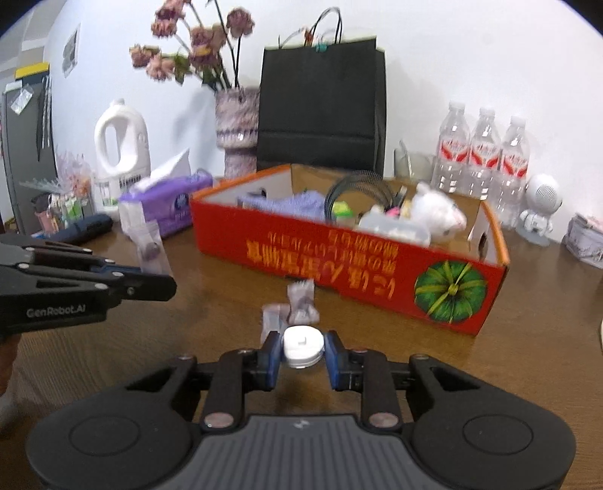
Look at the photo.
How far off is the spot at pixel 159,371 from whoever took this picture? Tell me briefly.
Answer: The spot at pixel 159,371 sits about 7.5 cm away.
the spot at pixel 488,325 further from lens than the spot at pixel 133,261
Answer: No
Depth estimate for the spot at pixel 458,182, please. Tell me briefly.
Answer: Roughly 46.1 cm from the viewpoint.
